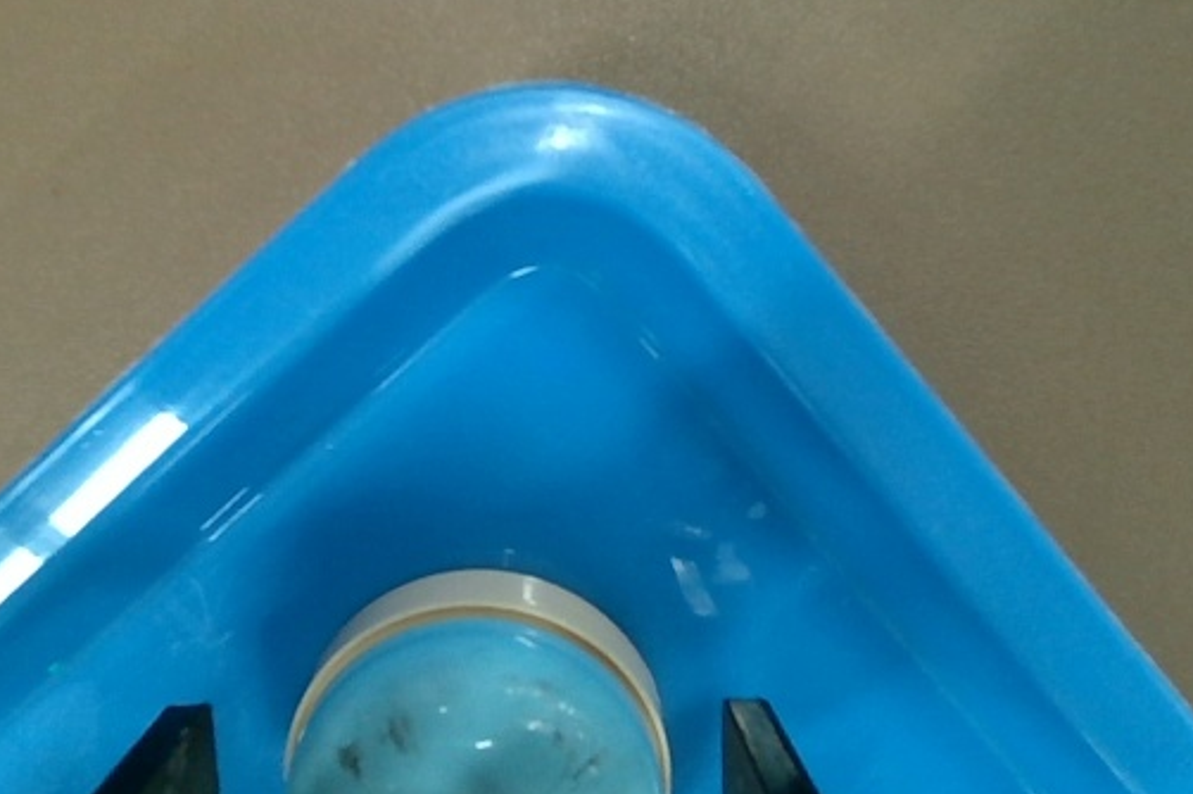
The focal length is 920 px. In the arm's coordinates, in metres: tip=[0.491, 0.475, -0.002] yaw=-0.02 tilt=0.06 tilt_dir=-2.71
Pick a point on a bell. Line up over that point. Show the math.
Bell: pixel (476, 754)
Going straight down, the gripper lands at: (467, 723)
Error right in the picture ≈ 0.005 m
Error up in the picture ≈ 0.013 m, after correcting for the viewing angle (in raw pixels, the point is below the landing spot)
Picture right, in the arm's axes = (cos(yaw), sin(yaw)) = (cos(-0.02), sin(-0.02)) = (1.000, -0.020)
Picture up, in the arm's axes = (-sin(yaw), cos(yaw)) = (0.020, 1.000)
Move = error right × picture right + error up × picture up = 0.005 × (1.000, -0.020) + 0.013 × (0.020, 1.000) = (0.005, 0.013) m
Target = tip + move = (0.491, 0.475) + (0.005, 0.013) = (0.496, 0.488) m
Distance to move = √(0.005² + 0.013²) = 0.014 m
Lined up to begin with (within 0.02 m)? 0.014 < 0.02, so yes
